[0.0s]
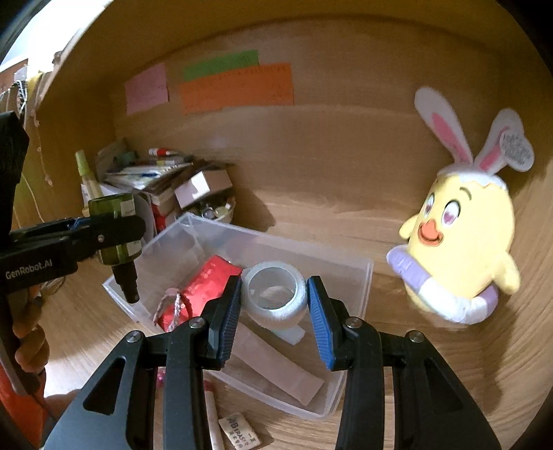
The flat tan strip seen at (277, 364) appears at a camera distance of 0.18 metres.
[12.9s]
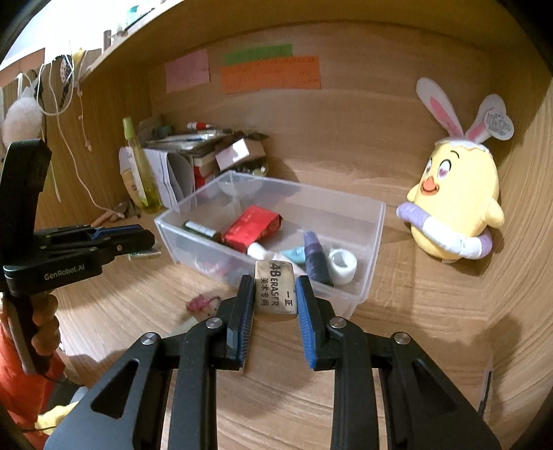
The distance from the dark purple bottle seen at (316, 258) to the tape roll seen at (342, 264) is 0.04 metres.
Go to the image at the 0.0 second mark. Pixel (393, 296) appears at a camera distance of 0.24 metres.
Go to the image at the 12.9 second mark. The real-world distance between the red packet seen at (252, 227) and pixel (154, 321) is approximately 0.19 metres.
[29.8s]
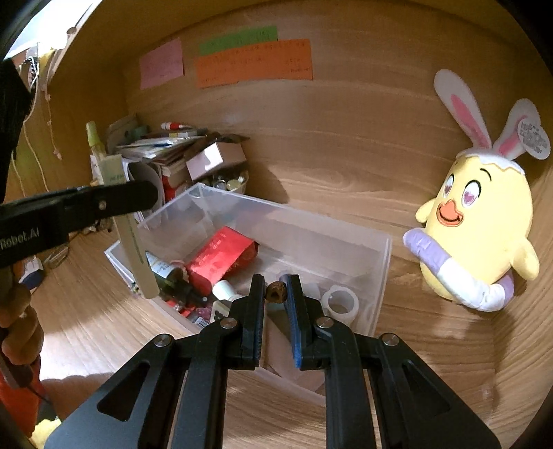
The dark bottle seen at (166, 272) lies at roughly 0.20 metres from the camera.
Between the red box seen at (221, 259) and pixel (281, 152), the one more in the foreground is the red box seen at (221, 259).
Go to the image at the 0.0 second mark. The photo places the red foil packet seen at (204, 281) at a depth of 0.26 metres.
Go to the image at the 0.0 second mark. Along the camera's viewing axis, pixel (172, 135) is 0.36 metres out.
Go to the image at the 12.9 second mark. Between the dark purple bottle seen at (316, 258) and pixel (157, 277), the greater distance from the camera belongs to pixel (157, 277).
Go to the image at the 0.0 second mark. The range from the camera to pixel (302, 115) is 0.27 metres.
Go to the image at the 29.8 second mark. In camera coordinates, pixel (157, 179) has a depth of 0.31 metres.
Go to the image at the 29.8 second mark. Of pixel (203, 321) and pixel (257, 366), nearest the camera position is pixel (257, 366).
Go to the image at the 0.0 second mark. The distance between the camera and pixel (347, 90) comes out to 0.23 metres.
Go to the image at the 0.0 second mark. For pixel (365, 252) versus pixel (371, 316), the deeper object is pixel (365, 252).
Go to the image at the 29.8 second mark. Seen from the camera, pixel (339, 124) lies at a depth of 0.26 metres.
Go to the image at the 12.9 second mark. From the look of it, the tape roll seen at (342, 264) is 0.25 metres from the camera.
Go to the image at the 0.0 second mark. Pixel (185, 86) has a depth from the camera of 0.29 metres.
